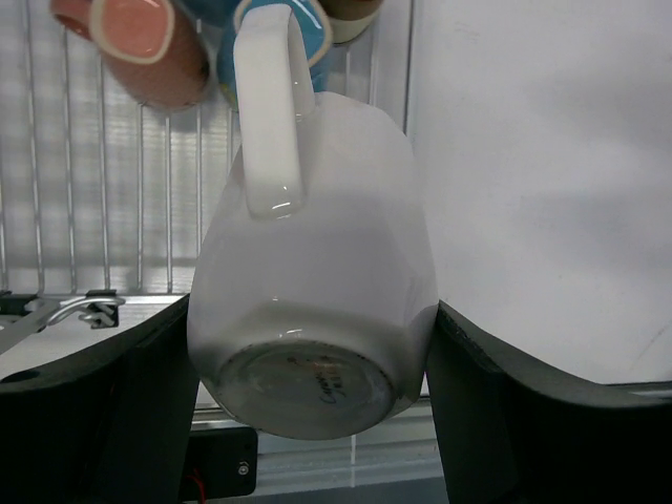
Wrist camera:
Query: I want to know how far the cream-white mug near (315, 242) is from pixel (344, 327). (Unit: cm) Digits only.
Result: 2.2
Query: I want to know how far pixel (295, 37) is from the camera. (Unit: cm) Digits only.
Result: 11.6
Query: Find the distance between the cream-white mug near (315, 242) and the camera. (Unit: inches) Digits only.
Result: 4.0
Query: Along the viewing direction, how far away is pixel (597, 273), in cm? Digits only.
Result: 48.9
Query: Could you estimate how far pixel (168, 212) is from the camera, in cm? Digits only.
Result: 36.8
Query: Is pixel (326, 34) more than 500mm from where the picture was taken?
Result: No.
